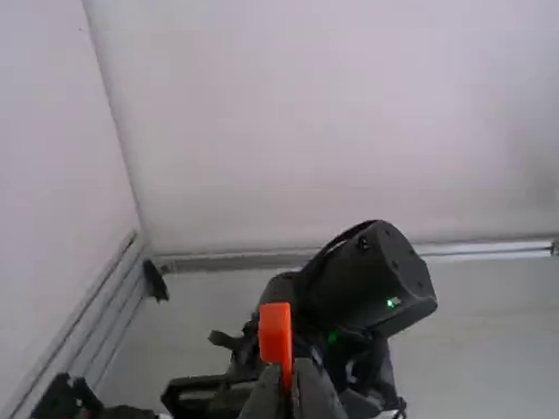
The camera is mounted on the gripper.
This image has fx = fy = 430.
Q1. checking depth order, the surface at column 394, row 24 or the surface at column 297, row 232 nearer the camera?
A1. surface at column 394, row 24

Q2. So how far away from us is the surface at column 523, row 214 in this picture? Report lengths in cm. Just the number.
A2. 97.2

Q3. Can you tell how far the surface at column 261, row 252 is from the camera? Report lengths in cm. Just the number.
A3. 100.7

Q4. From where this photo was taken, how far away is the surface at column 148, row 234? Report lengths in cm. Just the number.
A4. 101.8

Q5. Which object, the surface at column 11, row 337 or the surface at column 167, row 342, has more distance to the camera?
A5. surface at column 167, row 342

